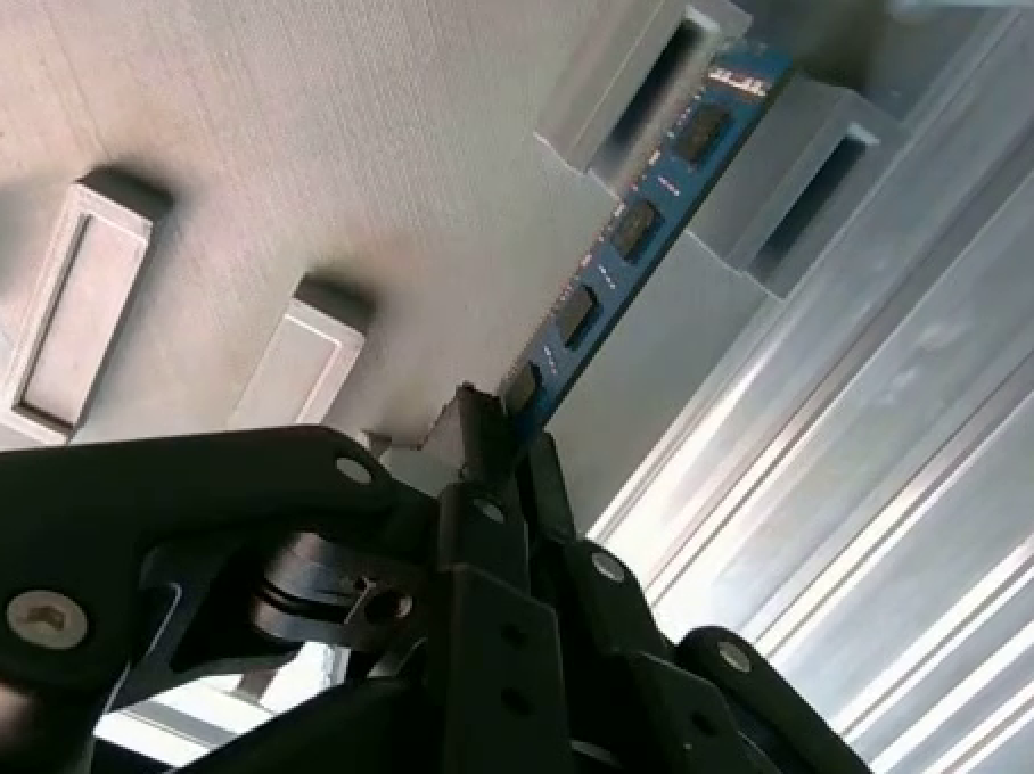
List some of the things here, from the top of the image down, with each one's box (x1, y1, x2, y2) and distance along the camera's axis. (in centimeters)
gray slotted block: [690, 77, 904, 296], 15.8 cm
gray slotted block: [230, 280, 371, 428], 18.9 cm

